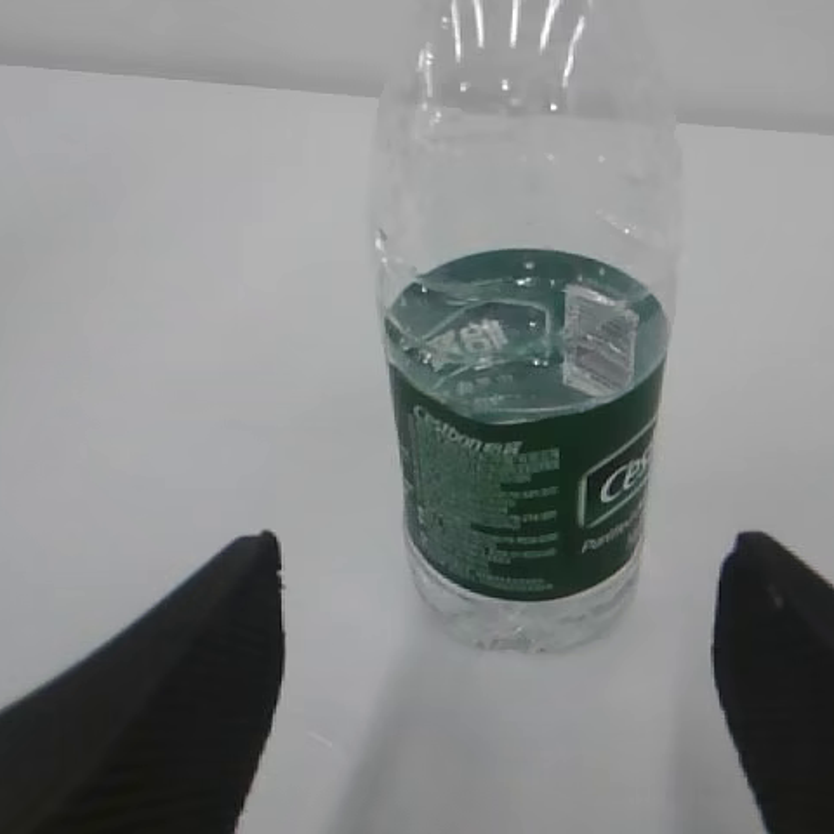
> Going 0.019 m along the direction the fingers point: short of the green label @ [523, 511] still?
yes
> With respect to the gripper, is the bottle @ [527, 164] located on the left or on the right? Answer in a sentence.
To grasp the bottle @ [527, 164], the jaws have to slide right.
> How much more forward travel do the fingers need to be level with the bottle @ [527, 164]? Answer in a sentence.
The along-axis distance from the fingertips to the bottle @ [527, 164] works out to 31.1 cm.
